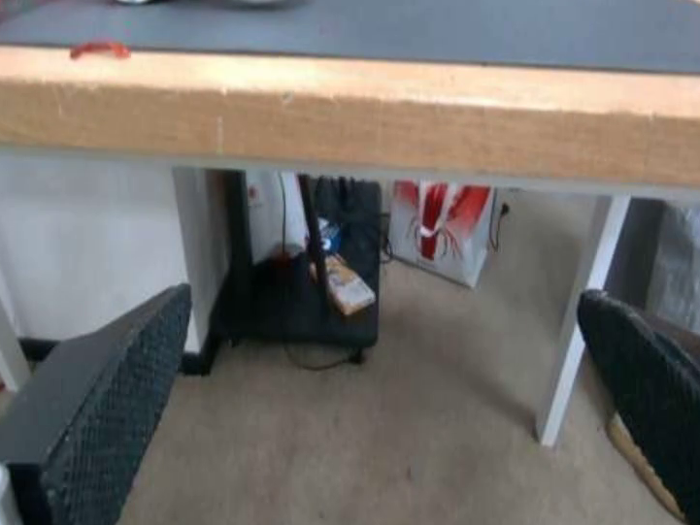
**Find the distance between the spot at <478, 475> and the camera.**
About 955 mm.

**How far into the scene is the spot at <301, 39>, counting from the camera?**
About 217 mm.

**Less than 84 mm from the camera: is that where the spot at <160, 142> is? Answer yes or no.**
No.

